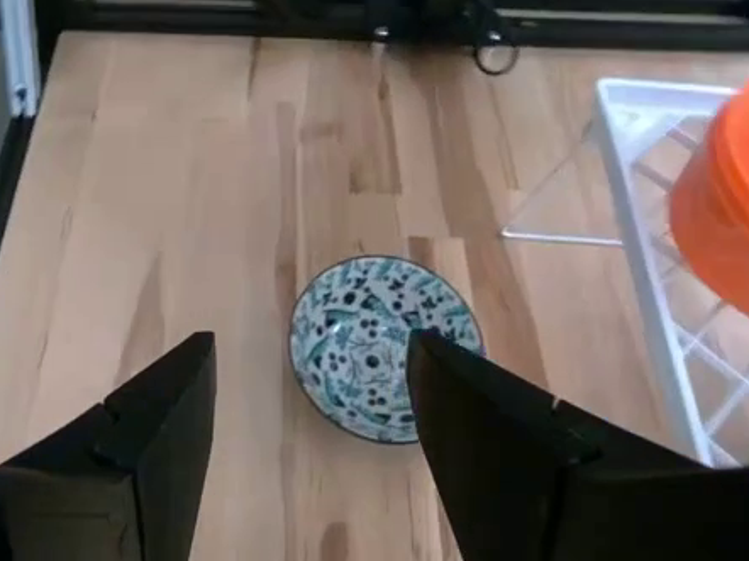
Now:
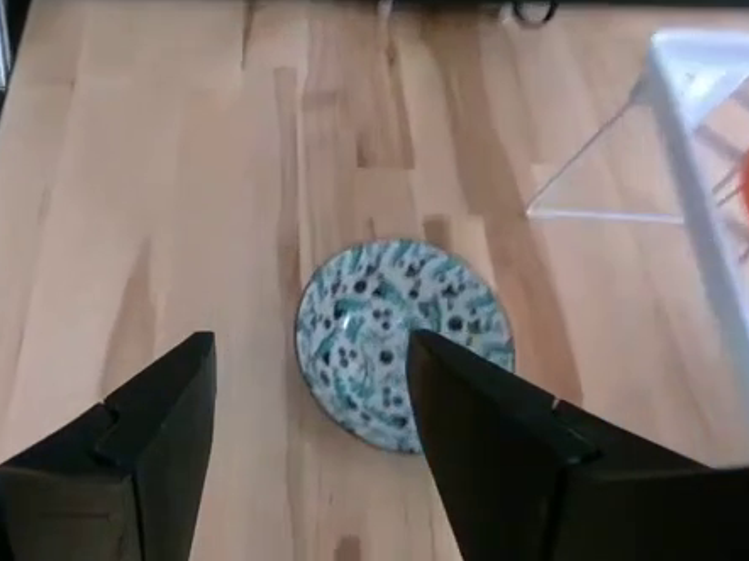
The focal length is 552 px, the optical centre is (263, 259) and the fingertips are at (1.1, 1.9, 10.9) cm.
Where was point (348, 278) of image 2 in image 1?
[338, 290]
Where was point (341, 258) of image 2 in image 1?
[332, 272]
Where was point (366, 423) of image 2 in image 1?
[352, 418]
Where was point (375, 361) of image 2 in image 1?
[362, 365]
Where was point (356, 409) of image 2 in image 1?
[344, 406]
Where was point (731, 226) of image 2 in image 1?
[660, 247]
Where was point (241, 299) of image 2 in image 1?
[241, 308]
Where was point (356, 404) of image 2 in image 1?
[344, 402]
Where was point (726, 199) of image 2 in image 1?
[658, 223]
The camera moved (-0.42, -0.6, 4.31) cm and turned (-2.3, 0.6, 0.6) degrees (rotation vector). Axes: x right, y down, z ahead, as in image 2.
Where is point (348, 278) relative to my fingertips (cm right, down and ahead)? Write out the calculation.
Same point in image 1: (338, 290)
Lens distortion: small
With the camera's turn undone = (338, 290) rotated by (2.3, -0.6, -0.6) degrees = (332, 267)
Disparity in x = 332 - 348 = -16 px
Pixels from centre = 332 - 263 = 69 px
Depth = (focal length × move right - pixels from centre × move ahead) / disparity = (552 × (-0.42) - 69 × 4.31) / (-16) = (-231.84 - 297.39) / (-16) = -529.23 / (-16) = 33.1 cm
Right of the camera = (x - centre x) × depth / focal length = (348 - 263) × 33.1 / 552 = 5.1 cm
Down from the camera = (y - centre y) × depth / focal length = (278 - 259) × 33.1 / 552 = 1.1 cm
Offset = (right, down, depth) - fingertips = (5.1, 1.1, 33.1) - (1.1, 1.9, 10.9) = (4.0, -0.8, 22.2) cm
Between the fingers? no
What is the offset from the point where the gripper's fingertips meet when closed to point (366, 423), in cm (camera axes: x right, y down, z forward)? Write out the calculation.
Same point in image 1: (352, 418)
Lens distortion: small
With the camera's turn undone = (352, 418) rotated by (2.3, -0.6, -0.6) degrees = (347, 393)
Disparity in y = 393 - 423 = -30 px
Pixels from centre = 393 - 259 = 134 px
Depth = (focal length × move down - pixels from centre × move ahead) / disparity = (552 × (-0.6) - 134 × 4.31) / (-30) = (-331.2 - 577.54) / (-30) = -908.74 / (-30) = 30.3 cm
Right of the camera = (x - centre x) × depth / focal length = (366 - 263) × 30.3 / 552 = 5.7 cm
Down from the camera = (y - centre y) × depth / focal length = (423 - 259) × 30.3 / 552 = 9.0 cm
Offset = (right, down, depth) - fingertips = (5.7, 9.0, 30.3) - (1.1, 1.9, 10.9) = (4.6, 7.1, 19.4) cm
Between the fingers? no
